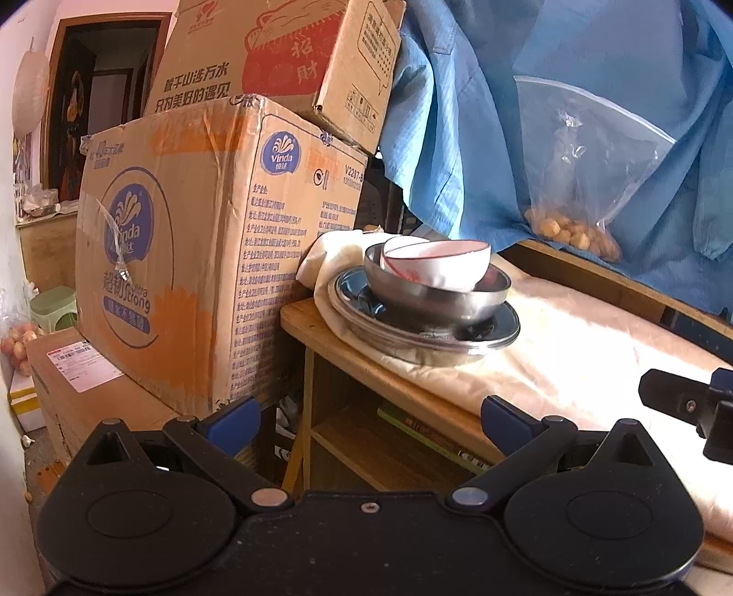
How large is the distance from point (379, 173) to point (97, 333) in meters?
0.428

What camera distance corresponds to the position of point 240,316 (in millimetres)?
255

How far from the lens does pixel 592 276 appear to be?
433 mm

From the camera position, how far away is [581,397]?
0.225 meters

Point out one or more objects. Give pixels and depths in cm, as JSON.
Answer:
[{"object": "steel bowl", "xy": [435, 298], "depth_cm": 24.1}, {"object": "shelf", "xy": [367, 449], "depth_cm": 35.2}, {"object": "wooden table", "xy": [367, 367], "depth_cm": 24.1}, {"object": "steel plate", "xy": [412, 337], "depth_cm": 22.7}]

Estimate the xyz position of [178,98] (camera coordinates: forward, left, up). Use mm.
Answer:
(297, 228, 261)

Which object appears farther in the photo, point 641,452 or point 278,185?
point 278,185

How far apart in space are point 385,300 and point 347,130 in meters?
0.190

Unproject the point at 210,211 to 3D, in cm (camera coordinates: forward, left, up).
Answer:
(22.8, 11.9, 8.0)

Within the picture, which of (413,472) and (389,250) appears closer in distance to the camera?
(389,250)

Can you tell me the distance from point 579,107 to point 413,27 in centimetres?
25.9

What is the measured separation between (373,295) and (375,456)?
18.0cm

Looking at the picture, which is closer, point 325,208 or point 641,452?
point 641,452

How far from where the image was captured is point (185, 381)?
270 millimetres

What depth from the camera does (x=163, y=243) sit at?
0.830 feet

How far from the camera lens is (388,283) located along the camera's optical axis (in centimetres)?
24.8

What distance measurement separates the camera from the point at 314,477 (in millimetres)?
394

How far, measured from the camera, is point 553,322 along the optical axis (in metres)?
0.360
